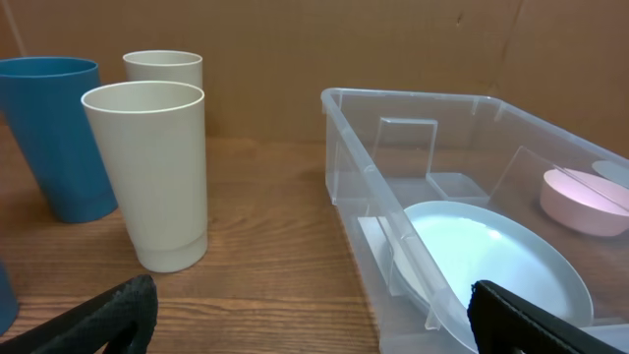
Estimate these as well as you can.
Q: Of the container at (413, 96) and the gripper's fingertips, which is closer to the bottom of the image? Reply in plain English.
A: The gripper's fingertips are closer to the bottom edge than the container at (413, 96).
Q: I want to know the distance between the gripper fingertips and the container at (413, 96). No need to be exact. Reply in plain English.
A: From the fingertips, the distance to the container at (413, 96) comes to 414 mm.
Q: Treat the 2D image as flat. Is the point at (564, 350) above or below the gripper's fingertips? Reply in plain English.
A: In the 2D image, the point at (564, 350) is below the gripper's fingertips.
